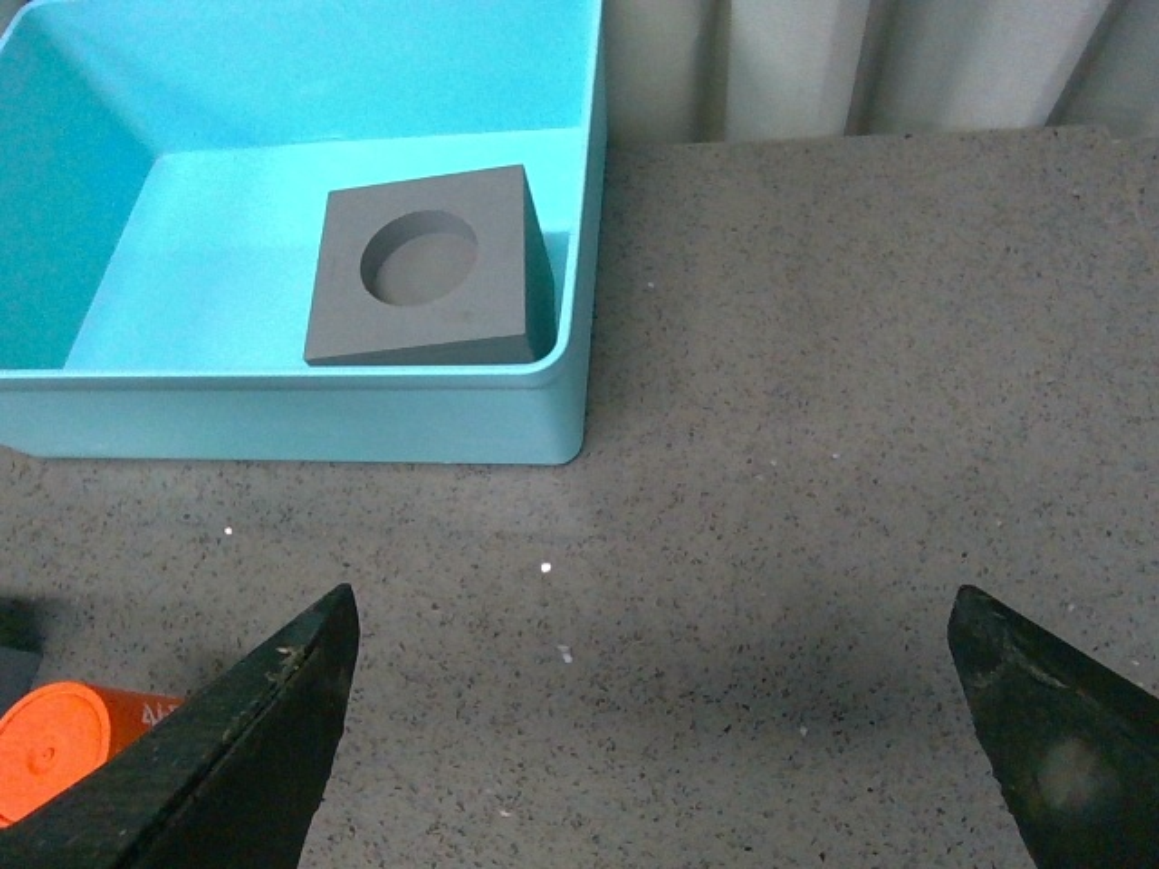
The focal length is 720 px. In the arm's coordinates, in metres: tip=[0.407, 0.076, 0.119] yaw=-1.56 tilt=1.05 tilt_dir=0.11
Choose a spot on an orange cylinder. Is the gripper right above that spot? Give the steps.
Orange cylinder: pixel (66, 728)
Spot straight below the gripper: (685, 763)
Gap right in the image ≈ -0.198 m
Gap up in the image ≈ 0.001 m
Image right, in the arm's axes = (cos(yaw), sin(yaw)) = (cos(-1.56), sin(-1.56)) = (0.011, -1.000)
Image up, in the arm's axes = (-sin(yaw), cos(yaw)) = (1.000, 0.011)
Move = gap right × image right + gap up × image up = -0.198 × (0.011, -1.000) + 0.001 × (1.000, 0.011) = (-0.001, 0.198) m
New position = tip + move = (0.407, 0.076) + (-0.001, 0.198) = (0.406, 0.274) m
Distance to move = √((-0.001)² + 0.198²) = 0.198 m
Lined up (within 0.02 m)? 0.198 ≥ 0.02, so no
